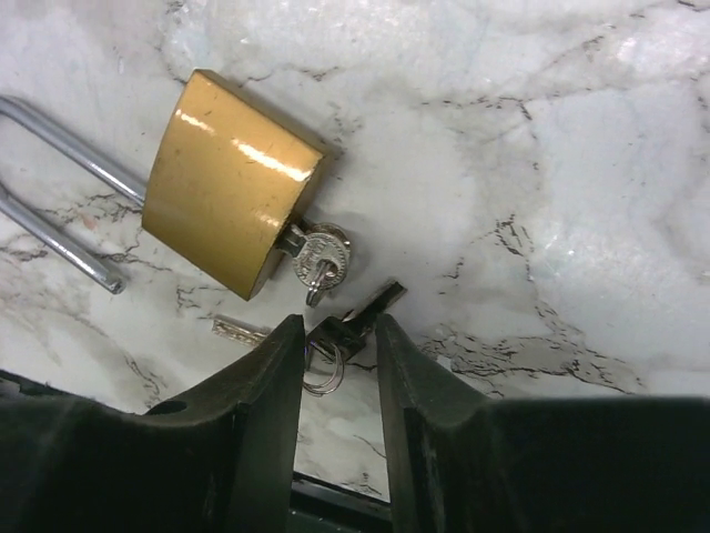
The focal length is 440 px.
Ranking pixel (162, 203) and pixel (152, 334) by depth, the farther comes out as pixel (152, 334).
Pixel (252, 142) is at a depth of 12.1 cm.
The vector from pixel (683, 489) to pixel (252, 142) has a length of 11.7 cm.
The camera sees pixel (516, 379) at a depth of 14.8 cm.
